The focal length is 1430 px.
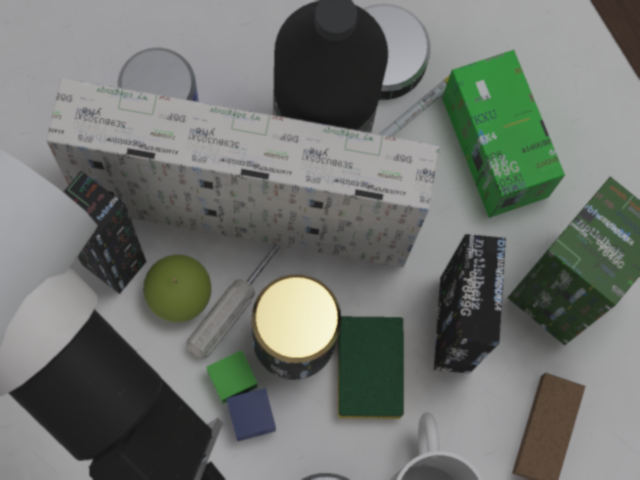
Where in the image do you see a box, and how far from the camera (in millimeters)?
(246, 171), 1097 millimeters

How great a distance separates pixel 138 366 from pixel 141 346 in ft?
1.416

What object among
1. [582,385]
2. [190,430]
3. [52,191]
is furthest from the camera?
[582,385]

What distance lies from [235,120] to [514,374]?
364 millimetres

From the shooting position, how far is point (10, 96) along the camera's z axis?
1322mm

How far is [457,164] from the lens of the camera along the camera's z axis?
132.3 cm

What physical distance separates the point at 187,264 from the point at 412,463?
264 mm

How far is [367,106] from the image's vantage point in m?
1.120

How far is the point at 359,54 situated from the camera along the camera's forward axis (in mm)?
1058

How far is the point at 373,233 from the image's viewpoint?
1196mm

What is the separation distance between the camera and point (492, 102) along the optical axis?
125.7 centimetres

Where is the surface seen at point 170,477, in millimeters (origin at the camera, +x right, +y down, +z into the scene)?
(-89, 141, 847)

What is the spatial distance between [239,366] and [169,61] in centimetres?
26.9

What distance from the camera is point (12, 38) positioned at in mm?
1335

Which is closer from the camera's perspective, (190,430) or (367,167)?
(190,430)

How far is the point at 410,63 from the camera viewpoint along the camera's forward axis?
1307mm

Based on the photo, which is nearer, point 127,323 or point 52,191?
point 52,191

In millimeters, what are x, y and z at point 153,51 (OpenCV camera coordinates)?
(-141, -159, 1208)
